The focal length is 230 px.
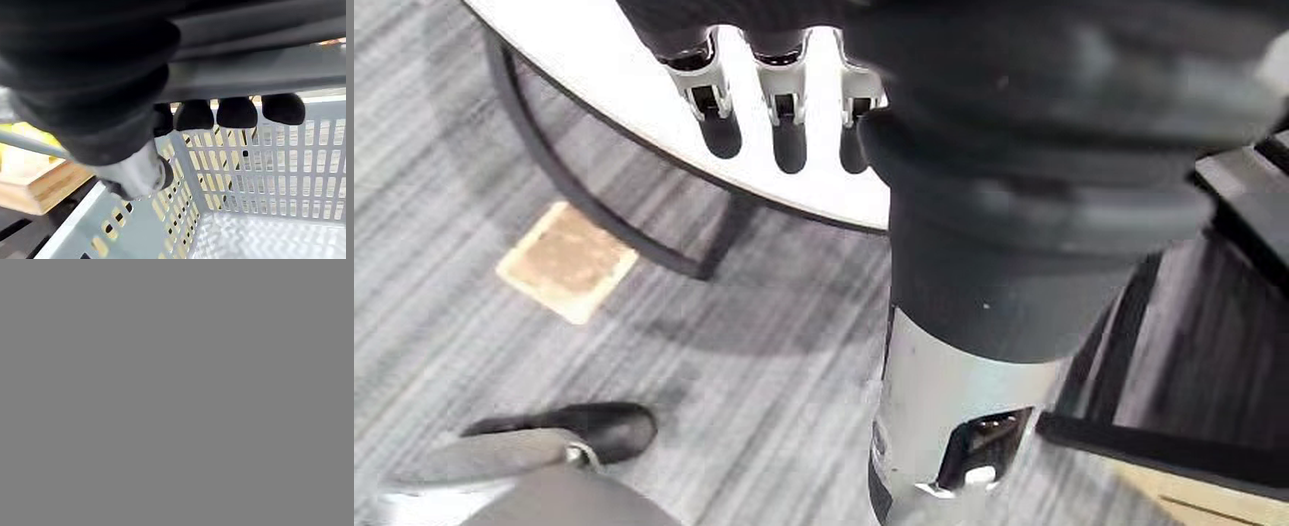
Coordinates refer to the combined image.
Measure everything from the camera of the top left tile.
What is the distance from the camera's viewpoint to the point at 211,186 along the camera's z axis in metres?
0.355

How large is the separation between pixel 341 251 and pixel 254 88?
32.3 centimetres

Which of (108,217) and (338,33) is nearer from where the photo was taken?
(338,33)

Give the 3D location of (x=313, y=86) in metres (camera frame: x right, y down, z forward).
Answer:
(0.044, -0.013, 0.070)

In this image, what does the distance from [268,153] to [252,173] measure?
41mm

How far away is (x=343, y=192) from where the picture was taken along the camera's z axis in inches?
11.29

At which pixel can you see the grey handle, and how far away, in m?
[313, 67], 0.064 m

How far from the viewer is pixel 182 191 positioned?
342mm

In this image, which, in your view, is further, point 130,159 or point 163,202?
point 163,202

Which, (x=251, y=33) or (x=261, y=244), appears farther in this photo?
(x=261, y=244)

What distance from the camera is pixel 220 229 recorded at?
0.350 metres

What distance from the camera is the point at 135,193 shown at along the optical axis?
0.279ft

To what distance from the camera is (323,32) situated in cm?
6.1

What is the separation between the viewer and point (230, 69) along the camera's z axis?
0.072 meters

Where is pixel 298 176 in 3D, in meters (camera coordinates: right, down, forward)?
(0.164, 0.061, 0.294)

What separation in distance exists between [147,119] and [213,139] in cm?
26.0

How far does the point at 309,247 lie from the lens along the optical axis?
0.970 ft

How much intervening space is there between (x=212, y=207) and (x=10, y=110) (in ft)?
1.121
